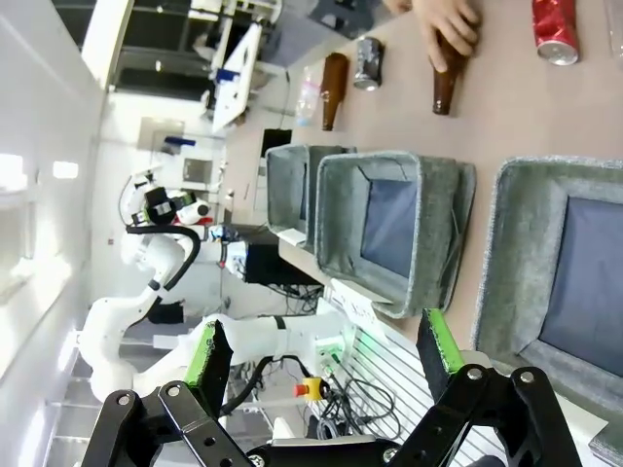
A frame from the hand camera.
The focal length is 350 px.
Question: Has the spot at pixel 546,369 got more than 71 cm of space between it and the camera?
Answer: No

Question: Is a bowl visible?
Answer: No

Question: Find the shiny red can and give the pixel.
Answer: 553,29

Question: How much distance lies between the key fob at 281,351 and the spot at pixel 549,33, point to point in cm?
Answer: Not found

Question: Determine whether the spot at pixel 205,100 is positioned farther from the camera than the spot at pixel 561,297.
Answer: Yes

